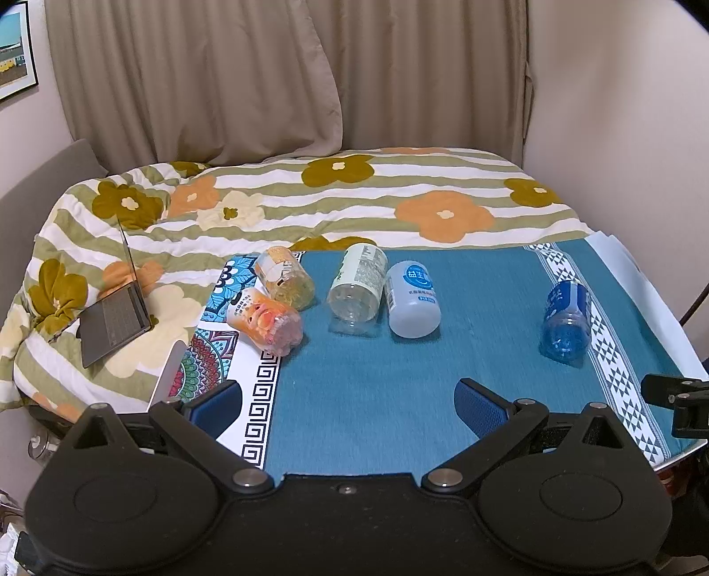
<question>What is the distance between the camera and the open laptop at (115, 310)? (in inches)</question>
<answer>Somewhere near 28.9 in.</answer>
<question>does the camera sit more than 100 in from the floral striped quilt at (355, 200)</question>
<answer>no</answer>
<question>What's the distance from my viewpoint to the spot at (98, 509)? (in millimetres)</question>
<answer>Estimated at 40 mm.</answer>
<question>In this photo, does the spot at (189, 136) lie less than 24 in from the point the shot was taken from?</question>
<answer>no</answer>
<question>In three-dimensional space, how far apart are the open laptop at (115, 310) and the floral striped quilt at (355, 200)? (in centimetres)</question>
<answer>Estimated: 78.1 cm.</answer>
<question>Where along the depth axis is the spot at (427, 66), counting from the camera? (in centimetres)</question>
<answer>The spot at (427, 66) sits about 108.5 cm away.</answer>
